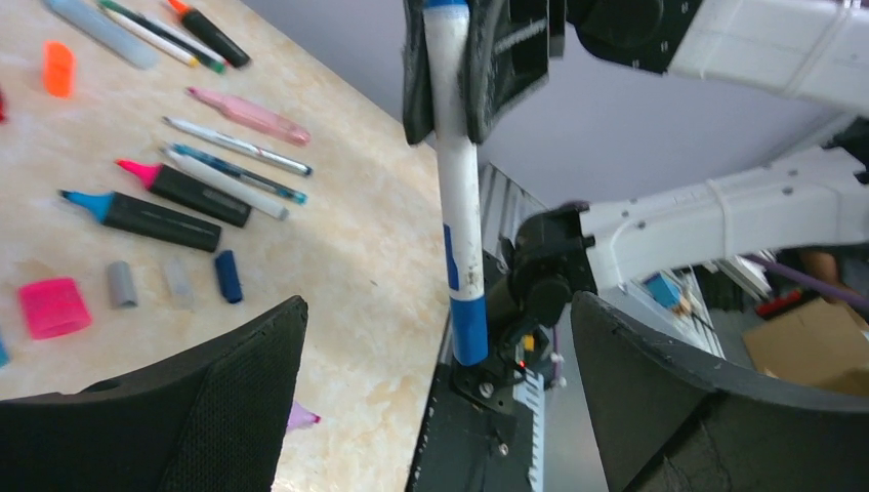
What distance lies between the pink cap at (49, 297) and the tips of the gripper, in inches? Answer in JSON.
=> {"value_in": 9.6}
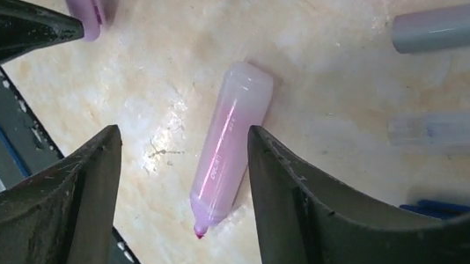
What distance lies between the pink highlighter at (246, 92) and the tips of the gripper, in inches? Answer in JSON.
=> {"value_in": 1.3}
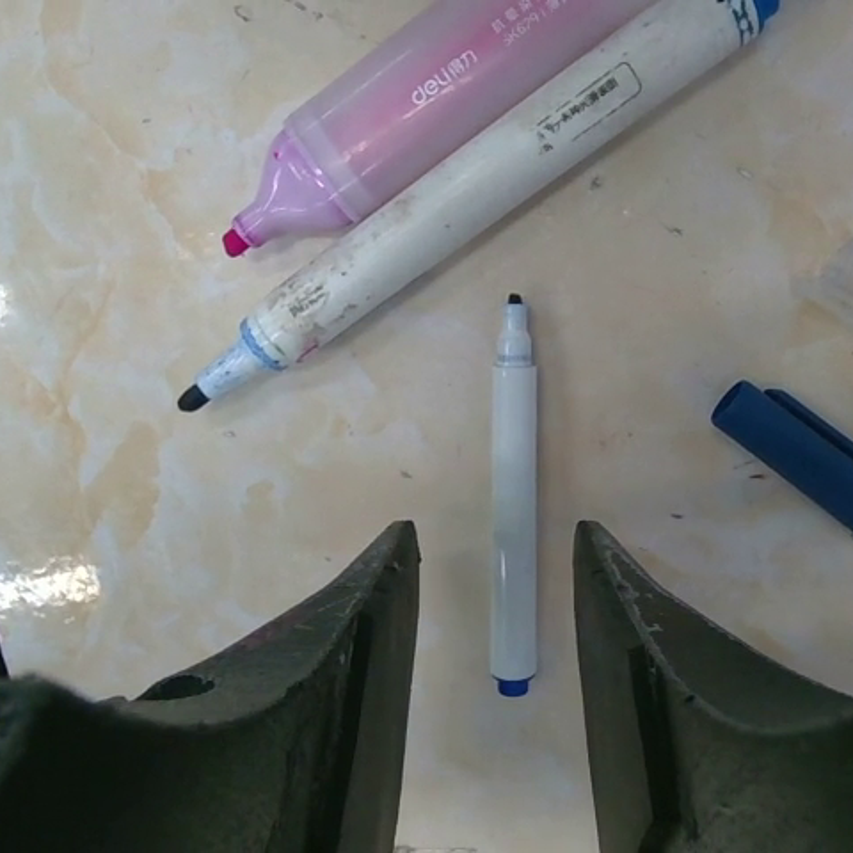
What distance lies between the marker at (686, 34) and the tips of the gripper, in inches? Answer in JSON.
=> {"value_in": 3.8}
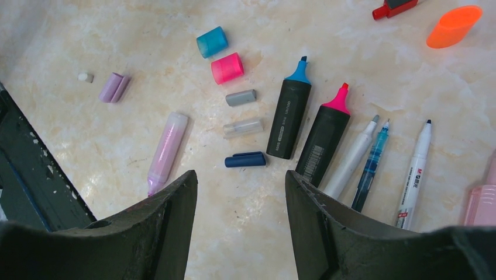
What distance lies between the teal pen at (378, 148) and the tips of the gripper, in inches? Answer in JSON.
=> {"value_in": 5.1}
